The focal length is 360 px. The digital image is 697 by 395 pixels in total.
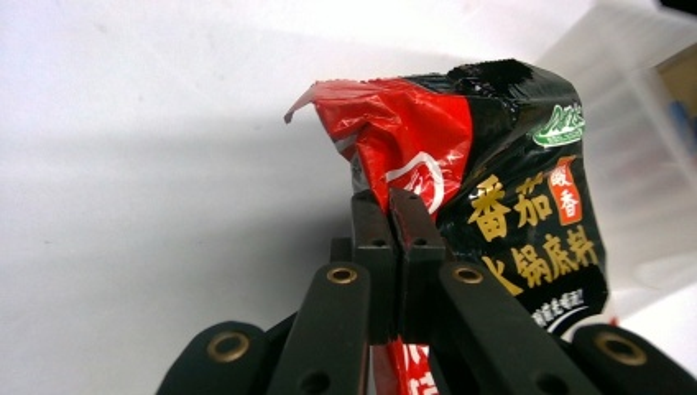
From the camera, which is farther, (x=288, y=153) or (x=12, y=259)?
(x=288, y=153)

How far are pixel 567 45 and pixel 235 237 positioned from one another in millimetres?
394

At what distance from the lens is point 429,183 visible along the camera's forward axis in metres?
0.113

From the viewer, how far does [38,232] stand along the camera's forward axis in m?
0.127

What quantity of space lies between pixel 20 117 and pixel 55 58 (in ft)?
0.104

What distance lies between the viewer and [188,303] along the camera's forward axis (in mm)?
138

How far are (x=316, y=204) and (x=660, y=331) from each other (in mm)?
266

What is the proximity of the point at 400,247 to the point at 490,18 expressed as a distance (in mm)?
317

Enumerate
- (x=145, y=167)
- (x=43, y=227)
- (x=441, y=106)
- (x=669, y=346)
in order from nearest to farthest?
(x=441, y=106)
(x=43, y=227)
(x=145, y=167)
(x=669, y=346)

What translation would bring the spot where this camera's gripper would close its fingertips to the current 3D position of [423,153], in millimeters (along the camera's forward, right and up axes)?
(-3, 13, 21)

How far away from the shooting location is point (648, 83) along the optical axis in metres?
0.410

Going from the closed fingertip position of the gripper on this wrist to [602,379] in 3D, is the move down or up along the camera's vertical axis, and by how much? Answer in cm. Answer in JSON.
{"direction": "down", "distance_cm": 1.9}

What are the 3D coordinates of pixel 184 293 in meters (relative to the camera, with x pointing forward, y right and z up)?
(0.139, -0.064, -0.037)

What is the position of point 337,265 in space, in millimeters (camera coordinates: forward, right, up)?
(76, -2, -14)

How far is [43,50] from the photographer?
15.1cm

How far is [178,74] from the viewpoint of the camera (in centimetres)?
17.2

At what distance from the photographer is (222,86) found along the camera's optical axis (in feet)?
0.590

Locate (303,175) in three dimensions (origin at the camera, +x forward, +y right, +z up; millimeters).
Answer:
(180, -23, 11)

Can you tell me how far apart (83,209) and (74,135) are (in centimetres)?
3.2

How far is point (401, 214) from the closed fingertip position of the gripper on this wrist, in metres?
0.022

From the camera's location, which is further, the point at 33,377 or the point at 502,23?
the point at 502,23

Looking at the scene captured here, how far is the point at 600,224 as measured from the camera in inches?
10.60

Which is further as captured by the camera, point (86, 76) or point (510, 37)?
point (510, 37)

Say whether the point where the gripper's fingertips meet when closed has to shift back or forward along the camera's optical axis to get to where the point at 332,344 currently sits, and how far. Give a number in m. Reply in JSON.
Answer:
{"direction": "back", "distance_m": 0.059}

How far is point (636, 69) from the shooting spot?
1.370 ft

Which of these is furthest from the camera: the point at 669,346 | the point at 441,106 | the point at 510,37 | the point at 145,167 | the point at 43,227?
the point at 510,37
